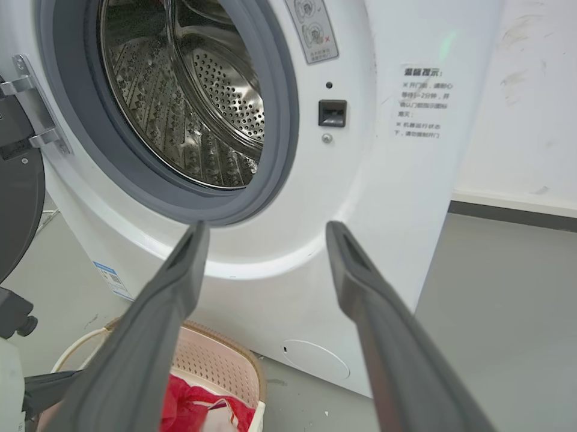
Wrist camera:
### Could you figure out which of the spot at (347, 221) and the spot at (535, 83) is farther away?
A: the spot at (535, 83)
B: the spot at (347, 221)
A: the spot at (535, 83)

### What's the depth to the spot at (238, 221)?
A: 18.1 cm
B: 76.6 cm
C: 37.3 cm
C: 37.3 cm

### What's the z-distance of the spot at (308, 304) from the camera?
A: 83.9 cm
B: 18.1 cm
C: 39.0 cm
C: 39.0 cm

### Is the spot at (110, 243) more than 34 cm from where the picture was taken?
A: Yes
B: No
A: Yes

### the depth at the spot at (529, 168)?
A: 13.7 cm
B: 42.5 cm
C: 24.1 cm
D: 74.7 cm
D: 74.7 cm

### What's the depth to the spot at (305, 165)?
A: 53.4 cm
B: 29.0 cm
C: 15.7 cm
B: 29.0 cm

